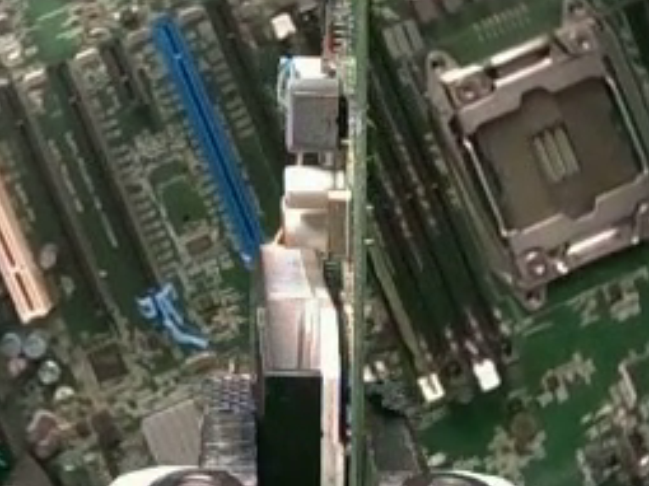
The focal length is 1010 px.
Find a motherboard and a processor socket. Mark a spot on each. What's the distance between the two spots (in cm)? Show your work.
Motherboard: at (607, 293), depth ≈ 37.4 cm
Processor socket: at (556, 164), depth ≈ 37.1 cm
Gap in the image plane ≈ 5.3 cm
Depth gap = 37.4 − 37.1 = 0.3 cm
Distance = √(gap in the image plane² + depth gap²) = √(5.3² + 0.3²) = 5.3 cm
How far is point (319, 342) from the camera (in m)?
0.135
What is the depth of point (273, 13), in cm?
36.8
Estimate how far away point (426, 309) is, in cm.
36.9
